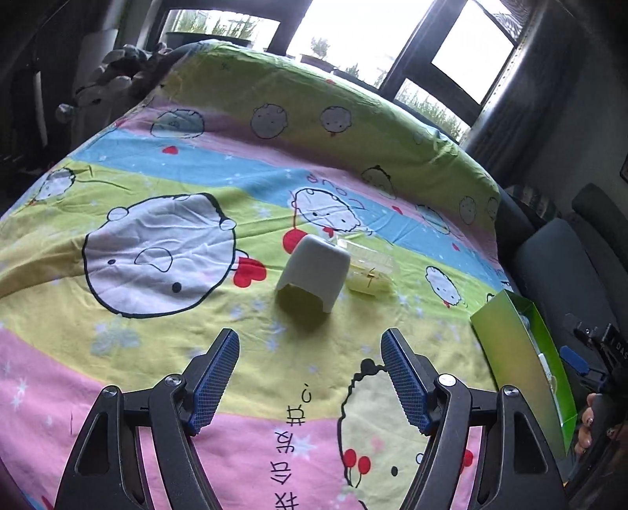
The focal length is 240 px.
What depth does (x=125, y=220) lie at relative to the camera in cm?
17.4

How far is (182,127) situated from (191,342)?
1.288 ft

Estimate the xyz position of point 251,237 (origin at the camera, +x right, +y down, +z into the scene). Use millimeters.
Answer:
(-63, -32, 246)

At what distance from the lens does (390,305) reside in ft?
0.846

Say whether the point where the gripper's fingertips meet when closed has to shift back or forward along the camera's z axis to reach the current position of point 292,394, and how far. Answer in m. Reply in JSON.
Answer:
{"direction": "forward", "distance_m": 0.025}

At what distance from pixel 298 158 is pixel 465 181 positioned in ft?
1.569

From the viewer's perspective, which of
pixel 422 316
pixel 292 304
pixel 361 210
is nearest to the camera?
pixel 292 304

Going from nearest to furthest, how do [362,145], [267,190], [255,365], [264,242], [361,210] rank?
1. [255,365]
2. [264,242]
3. [267,190]
4. [361,210]
5. [362,145]

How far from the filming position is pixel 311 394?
0.526 feet

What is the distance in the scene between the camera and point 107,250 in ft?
0.511

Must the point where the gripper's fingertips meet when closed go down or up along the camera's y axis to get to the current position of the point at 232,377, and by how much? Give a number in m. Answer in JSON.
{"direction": "down", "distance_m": 0.040}

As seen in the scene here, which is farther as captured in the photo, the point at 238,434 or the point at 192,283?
the point at 192,283

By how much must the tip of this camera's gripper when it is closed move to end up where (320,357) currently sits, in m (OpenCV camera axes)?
(0.007, 0.036, 0.053)

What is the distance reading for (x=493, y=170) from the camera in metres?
0.965

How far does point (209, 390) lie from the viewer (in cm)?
7.7

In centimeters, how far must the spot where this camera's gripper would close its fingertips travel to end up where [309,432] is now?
7.6

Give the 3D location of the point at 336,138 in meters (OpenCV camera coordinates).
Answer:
(0.055, -0.282, 0.470)

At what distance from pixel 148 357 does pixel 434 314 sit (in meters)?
0.309

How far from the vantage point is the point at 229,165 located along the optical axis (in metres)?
0.323

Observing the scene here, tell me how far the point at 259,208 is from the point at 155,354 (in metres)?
0.205

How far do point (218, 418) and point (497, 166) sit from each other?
1.493m

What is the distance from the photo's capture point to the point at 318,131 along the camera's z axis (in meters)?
0.454

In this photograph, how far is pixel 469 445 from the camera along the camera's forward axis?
0.157 meters

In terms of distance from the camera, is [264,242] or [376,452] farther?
[264,242]

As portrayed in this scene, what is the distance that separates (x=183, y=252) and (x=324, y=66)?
1256 mm

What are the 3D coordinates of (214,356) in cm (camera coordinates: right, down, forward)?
(-4.0, 3.6, 8.9)

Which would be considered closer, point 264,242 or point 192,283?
point 192,283
